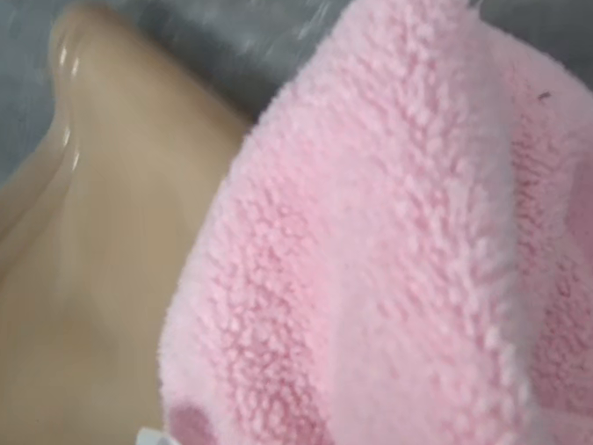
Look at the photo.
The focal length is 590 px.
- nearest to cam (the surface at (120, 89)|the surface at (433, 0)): surface at (433, 0)
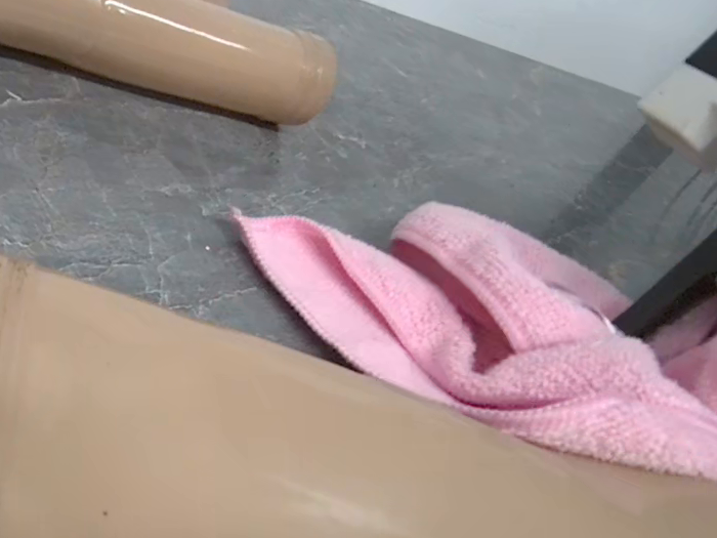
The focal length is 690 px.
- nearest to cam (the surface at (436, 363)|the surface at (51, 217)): surface at (51, 217)
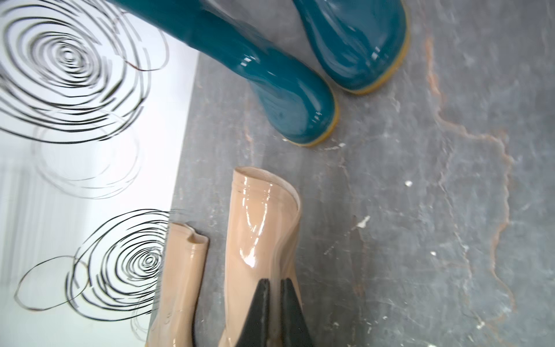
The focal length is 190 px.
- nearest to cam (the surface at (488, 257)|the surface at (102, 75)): surface at (488, 257)
